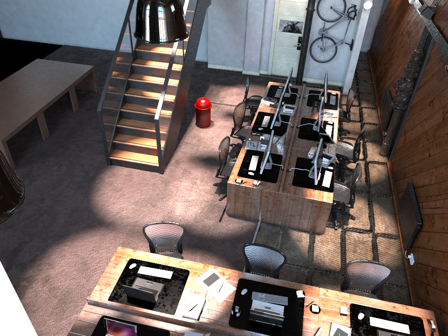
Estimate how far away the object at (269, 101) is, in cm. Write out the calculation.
Endpoints: (261, 99), (276, 102)
Actual span ≈ 33.9 cm
Span in the image = √((276 − 261)² + (102 − 99)²) = 15 px
Focal length ≈ 390 px
Distance = focal length × actual span / span in the image = 390 × 33.9 / 15 = 881.4 cm
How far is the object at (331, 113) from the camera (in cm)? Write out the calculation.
Endpoints: (323, 112), (338, 113)
Actual span ≈ 32.8 cm
Span in the image = √((338 − 323)² + (113 − 112)²) = 15 px
Distance = focal length × actual span / span in the image = 390 × 32.8 / 15 = 852.8 cm
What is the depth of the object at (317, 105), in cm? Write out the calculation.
Endpoints: (323, 97), (312, 112)
Actual span ≈ 41.1 cm
Span in the image = √((323 − 312)² + (112 − 97)²) = 19 px
Distance = focal length × actual span / span in the image = 390 × 41.1 / 19 = 843.6 cm
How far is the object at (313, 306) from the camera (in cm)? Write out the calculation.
Endpoints: (309, 303), (319, 313)
Actual span ≈ 16.9 cm
Span in the image = √((319 − 309)² + (313 − 303)²) = 14 px
Distance = focal length × actual span / span in the image = 390 × 16.9 / 14 = 470.8 cm
